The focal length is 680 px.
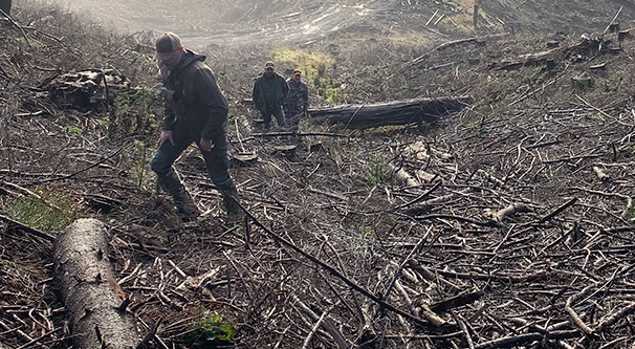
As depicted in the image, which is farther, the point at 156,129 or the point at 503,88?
the point at 503,88

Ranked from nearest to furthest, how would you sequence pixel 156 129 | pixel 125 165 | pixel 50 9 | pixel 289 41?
pixel 125 165 → pixel 156 129 → pixel 50 9 → pixel 289 41

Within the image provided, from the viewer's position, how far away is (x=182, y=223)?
19.3 feet

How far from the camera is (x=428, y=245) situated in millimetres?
5251

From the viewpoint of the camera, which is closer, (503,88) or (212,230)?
(212,230)

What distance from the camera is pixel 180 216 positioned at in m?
6.15

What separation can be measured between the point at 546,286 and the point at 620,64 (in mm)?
9487

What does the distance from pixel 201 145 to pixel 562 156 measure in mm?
4342

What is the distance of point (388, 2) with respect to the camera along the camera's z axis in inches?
1132

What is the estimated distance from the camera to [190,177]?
733 cm

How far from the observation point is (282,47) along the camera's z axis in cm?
2227

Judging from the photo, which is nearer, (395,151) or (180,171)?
(180,171)

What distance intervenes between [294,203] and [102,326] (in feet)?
10.1

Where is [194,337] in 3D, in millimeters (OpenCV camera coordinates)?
(-710, 941, 4003)

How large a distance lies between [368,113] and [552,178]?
4.21 metres

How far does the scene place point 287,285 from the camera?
4547 millimetres

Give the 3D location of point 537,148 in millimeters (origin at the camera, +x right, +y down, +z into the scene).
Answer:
(2788, -333, 8512)

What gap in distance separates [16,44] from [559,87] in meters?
8.97

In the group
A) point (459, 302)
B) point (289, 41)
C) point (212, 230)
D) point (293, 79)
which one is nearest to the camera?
point (459, 302)

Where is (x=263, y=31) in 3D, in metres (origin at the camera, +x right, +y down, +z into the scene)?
(-2.15, -5.68, 26.70)

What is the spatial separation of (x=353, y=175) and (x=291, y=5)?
24350mm

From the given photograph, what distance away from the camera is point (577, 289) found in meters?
4.36

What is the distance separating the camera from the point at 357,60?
1979 centimetres
